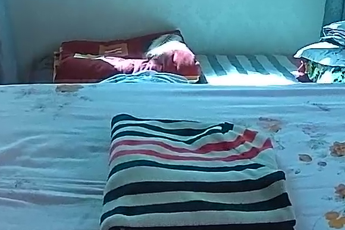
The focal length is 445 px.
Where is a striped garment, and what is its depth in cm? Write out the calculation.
Location: (197, 186)
Edges: (106, 181), (285, 181)
Size in pixels = 285 - 106 = 179 px
True size ≈ 21.7 cm
Depth = focal length × true size / size in pixels = 445 × 21.7 / 179 = 53.9 cm
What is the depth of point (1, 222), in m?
0.498
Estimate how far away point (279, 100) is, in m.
0.890
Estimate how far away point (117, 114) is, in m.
0.817
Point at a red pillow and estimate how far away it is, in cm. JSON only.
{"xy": [125, 55], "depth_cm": 199.9}
